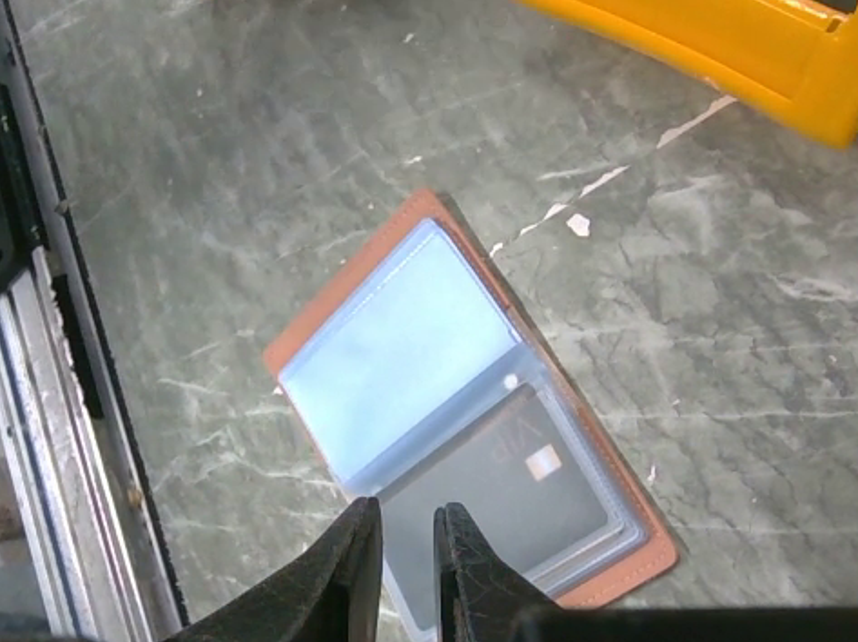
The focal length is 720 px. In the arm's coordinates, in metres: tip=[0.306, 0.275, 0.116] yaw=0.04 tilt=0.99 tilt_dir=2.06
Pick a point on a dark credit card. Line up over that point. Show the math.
Dark credit card: pixel (539, 496)
Going straight down, the gripper lands at: (585, 473)
Error right in the picture ~ -0.015 m
Error up in the picture ~ -0.008 m
Picture right, in the arm's axes = (cos(yaw), sin(yaw)) = (cos(0.04), sin(0.04)) = (0.999, 0.040)
Picture up, in the arm's axes = (-sin(yaw), cos(yaw)) = (-0.040, 0.999)
Move = error right * picture right + error up * picture up = -0.015 * (0.999, 0.040) + (-0.008) * (-0.040, 0.999) = (-0.015, -0.009) m
Goal = tip + move = (0.306, 0.275) + (-0.015, -0.009) = (0.291, 0.266) m
Length of the move = sqrt((-0.015)**2 + (-0.009)**2) = 0.017 m
Lined up before moving (within 0.02 m)? 0.017 < 0.02, so yes
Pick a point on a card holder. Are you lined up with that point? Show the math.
Card holder: pixel (385, 350)
Going straight down, the gripper lands at: (585, 473)
Error right in the picture ~ -0.079 m
Error up in the picture ~ 0.042 m
Picture right, in the arm's axes = (cos(yaw), sin(yaw)) = (cos(0.04), sin(0.04)) = (0.999, 0.040)
Picture up, in the arm's axes = (-sin(yaw), cos(yaw)) = (-0.040, 0.999)
Move = error right * picture right + error up * picture up = -0.079 * (0.999, 0.040) + 0.042 * (-0.040, 0.999) = (-0.081, 0.039) m
Goal = tip + move = (0.306, 0.275) + (-0.081, 0.039) = (0.225, 0.314) m
Length of the move = sqrt((-0.081)**2 + 0.039**2) = 0.090 m
Lined up (within 0.02 m)? 0.090 >= 0.02, so no
